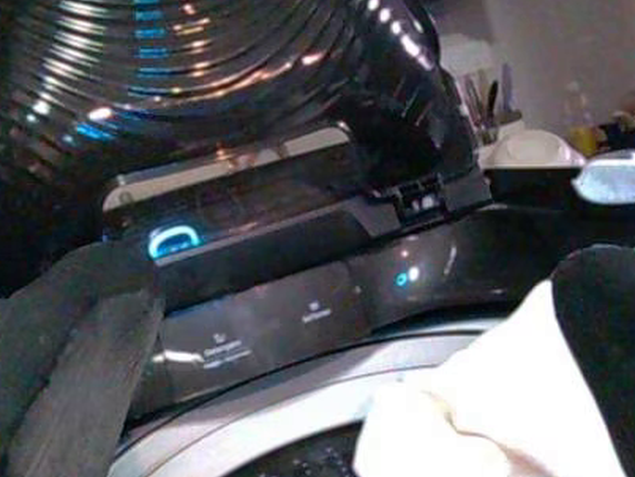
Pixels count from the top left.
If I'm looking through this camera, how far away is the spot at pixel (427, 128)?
Roughly 60.3 centimetres
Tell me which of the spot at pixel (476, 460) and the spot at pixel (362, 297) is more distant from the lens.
The spot at pixel (362, 297)
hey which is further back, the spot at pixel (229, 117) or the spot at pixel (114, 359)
The spot at pixel (229, 117)
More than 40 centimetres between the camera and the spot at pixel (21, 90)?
Yes
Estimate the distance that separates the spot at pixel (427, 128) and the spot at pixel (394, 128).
Roughly 3.4 centimetres
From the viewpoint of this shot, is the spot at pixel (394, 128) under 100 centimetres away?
Yes
